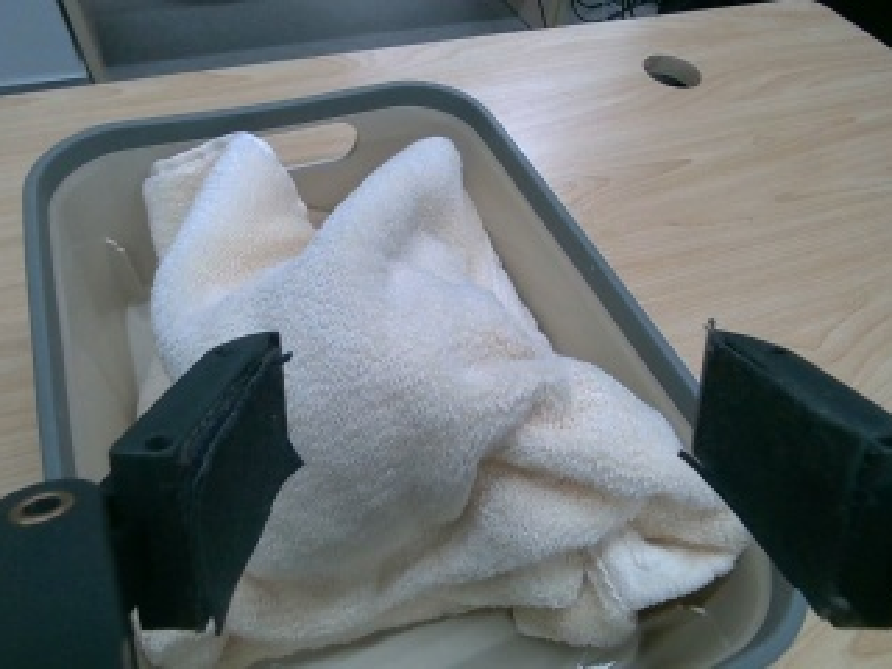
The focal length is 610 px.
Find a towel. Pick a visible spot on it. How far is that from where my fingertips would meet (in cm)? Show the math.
Where the fingertips would meet: pixel (481, 375), depth ≈ 11.4 cm
Towel: pixel (397, 321), depth ≈ 16.6 cm
Forward = object depth - fingertip depth = 16.6 - 11.4 = 5.2 cm
Right of the fingertips ≈ -1.8 cm
Down from the fingertips ≈ -1.1 cm
Total distance = √(forward² + right² + down²) = √(5.2² + (-1.8)² + (-1.1)²) = 5.6 cm
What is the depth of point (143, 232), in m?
0.278
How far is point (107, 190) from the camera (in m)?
0.257
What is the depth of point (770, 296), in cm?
35.7
